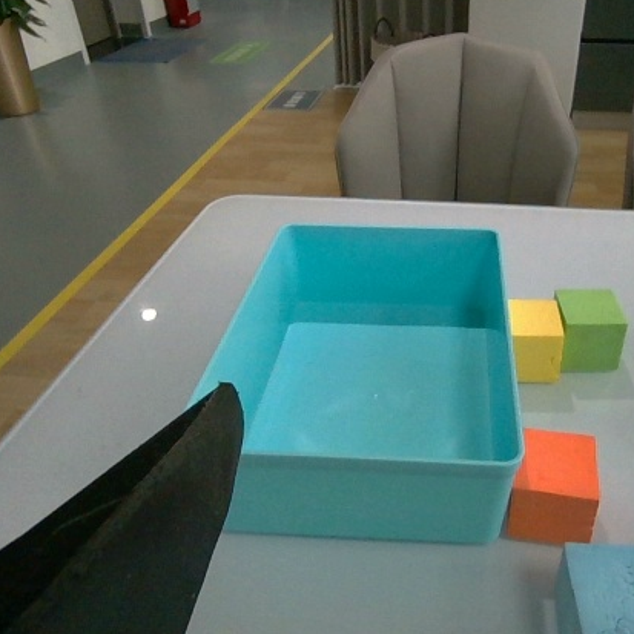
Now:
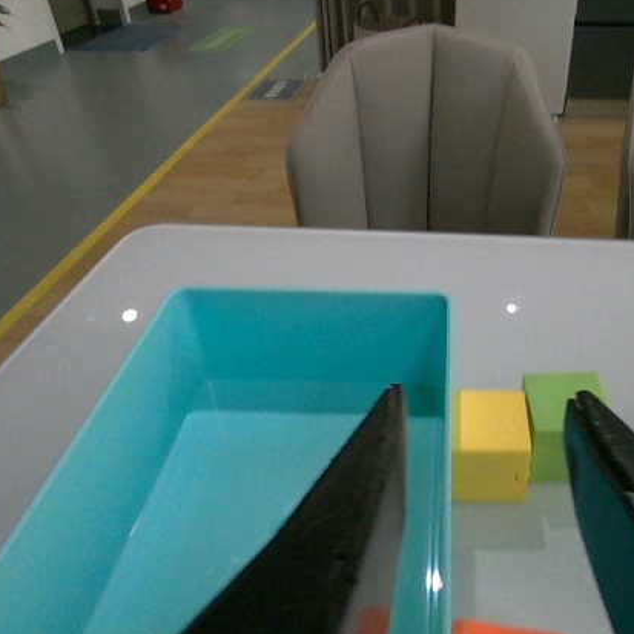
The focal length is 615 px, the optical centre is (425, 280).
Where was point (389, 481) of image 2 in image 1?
on the gripper
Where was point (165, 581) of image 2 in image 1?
[291, 428]
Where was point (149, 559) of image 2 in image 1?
[277, 415]
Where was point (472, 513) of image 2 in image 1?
[518, 389]
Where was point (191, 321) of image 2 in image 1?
[292, 252]
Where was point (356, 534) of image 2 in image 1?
on the gripper
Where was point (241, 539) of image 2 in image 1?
[344, 404]
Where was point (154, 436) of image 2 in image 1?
[271, 333]
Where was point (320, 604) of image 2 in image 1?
on the gripper
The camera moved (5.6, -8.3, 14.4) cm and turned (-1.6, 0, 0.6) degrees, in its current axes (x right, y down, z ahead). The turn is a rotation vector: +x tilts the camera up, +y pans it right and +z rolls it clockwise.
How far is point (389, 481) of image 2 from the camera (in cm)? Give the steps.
Same point in image 1: it moves with the camera, so can't triangulate
Estimated depth ≈ 7.7 cm
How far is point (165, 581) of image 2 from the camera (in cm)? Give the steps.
Same point in image 1: (291, 428)
Lens distortion: small
With the camera's turn undone = (291, 428) rotated by (1.6, 0, -0.6) degrees = (293, 411)
Parallax in y = 411 − 581 = -170 px
Pixels from centre = 411 − 280 = 131 px
Depth = (focal length × move down − pixels from centre × move ahead) / parallax = (615 × (-8.3) − 131 × 14.4) / (-170) = (-5104.5 − 1886.4) / (-170) = -6990.9 / (-170) = 41.1 cm
